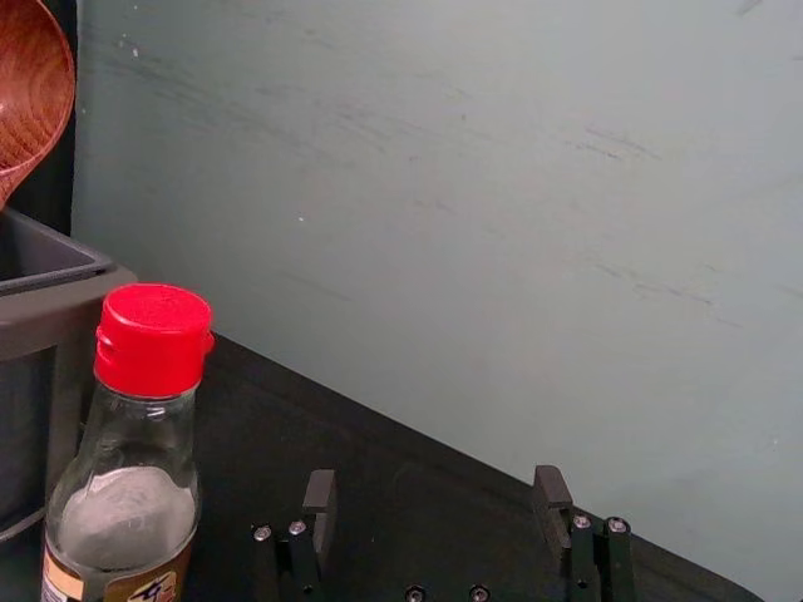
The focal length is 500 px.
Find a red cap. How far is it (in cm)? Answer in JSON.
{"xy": [154, 337], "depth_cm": 12.9}
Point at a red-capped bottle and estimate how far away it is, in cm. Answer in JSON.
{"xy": [123, 508], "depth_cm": 15.0}
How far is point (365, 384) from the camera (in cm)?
77.3
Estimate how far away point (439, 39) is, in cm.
60.1
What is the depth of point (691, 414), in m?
0.639
